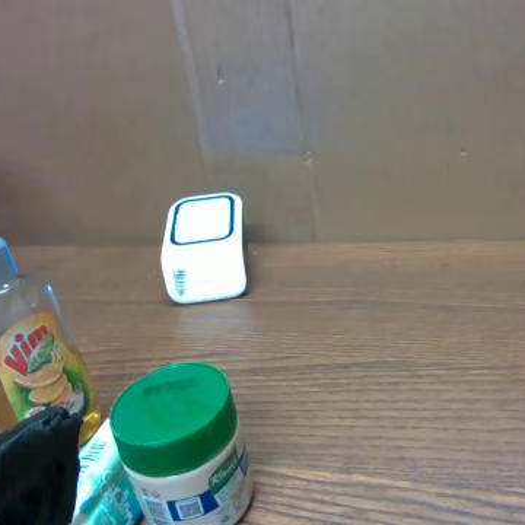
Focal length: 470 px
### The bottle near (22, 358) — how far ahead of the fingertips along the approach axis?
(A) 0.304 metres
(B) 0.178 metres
(B) 0.178 metres

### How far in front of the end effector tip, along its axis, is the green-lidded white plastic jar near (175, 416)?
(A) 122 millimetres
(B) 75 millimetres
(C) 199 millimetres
(A) 122 millimetres

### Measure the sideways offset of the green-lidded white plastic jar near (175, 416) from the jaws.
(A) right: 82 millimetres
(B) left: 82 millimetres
(B) left: 82 millimetres

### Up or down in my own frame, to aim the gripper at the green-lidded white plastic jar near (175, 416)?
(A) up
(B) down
(B) down

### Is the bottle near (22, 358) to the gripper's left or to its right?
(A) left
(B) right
(A) left

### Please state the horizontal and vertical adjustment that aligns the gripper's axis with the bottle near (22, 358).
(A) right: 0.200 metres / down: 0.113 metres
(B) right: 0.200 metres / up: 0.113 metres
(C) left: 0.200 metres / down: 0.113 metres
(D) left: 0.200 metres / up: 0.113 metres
(C) left: 0.200 metres / down: 0.113 metres

